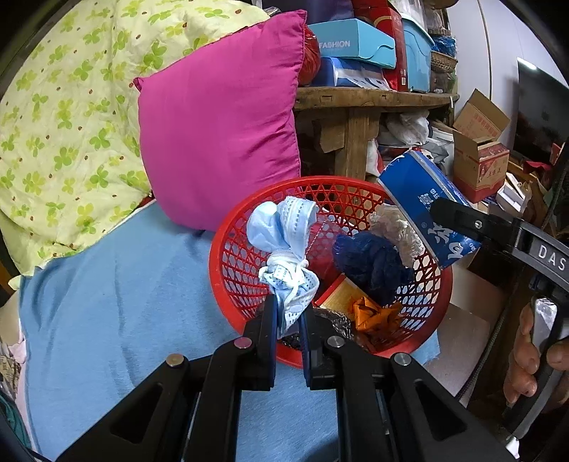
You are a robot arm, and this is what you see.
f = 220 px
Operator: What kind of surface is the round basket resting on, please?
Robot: A blue fabric-covered surface, like a bed
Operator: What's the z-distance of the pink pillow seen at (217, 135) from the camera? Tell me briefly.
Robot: 0.262 m, roughly.
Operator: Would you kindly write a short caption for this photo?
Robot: A gripper reaches toward a basket of assorted items in a cluttered room.
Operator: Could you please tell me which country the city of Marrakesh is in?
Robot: Morocco
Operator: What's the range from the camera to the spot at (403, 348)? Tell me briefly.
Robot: Depth: 0.124 m.
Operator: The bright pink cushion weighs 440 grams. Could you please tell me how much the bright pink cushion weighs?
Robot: The bright pink cushion weighs 440 grams.
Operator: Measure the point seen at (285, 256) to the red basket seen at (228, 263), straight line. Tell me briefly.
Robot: Around 0.107 m.
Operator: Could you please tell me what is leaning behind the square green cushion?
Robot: The cushion is actually bright pink, and a pale yellow fabric with a green leafy pattern is behind it.
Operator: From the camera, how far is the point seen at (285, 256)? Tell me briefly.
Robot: 0.119 m from the camera.
